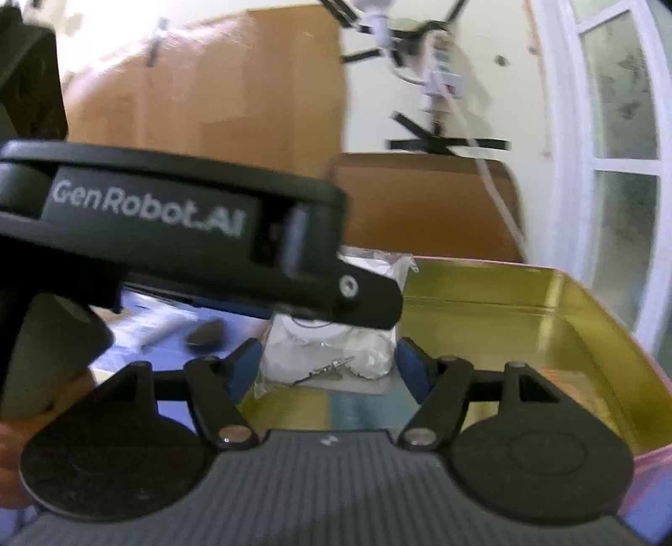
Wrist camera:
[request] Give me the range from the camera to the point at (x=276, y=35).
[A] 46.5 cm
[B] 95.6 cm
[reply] A
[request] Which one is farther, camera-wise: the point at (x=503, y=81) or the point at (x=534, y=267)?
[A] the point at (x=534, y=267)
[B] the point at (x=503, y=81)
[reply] B
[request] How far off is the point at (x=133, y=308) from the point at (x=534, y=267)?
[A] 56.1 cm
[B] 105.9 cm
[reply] A
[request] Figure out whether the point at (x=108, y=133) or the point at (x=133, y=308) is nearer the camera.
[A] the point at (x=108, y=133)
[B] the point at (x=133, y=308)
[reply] B
